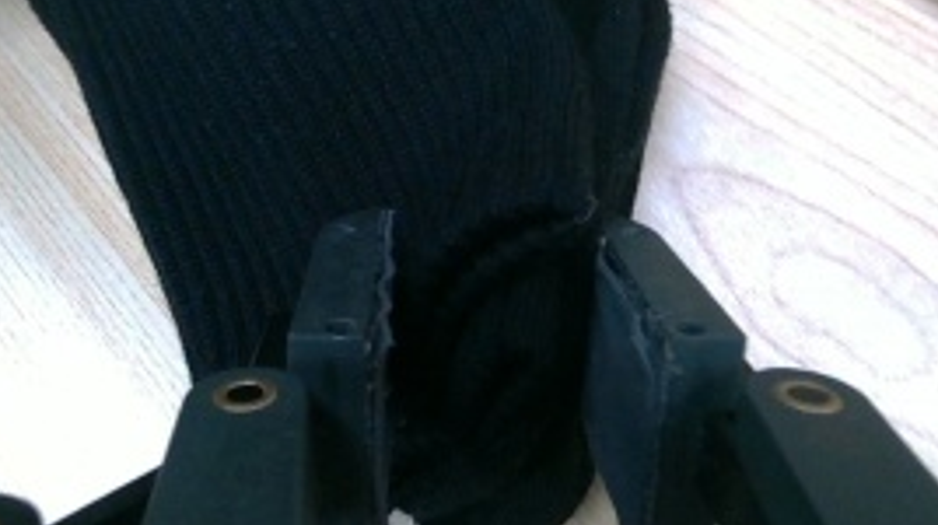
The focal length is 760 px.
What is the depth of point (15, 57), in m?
0.162
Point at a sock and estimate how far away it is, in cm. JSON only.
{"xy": [355, 19], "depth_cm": 10.3}
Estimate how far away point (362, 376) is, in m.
0.072
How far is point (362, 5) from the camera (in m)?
0.104
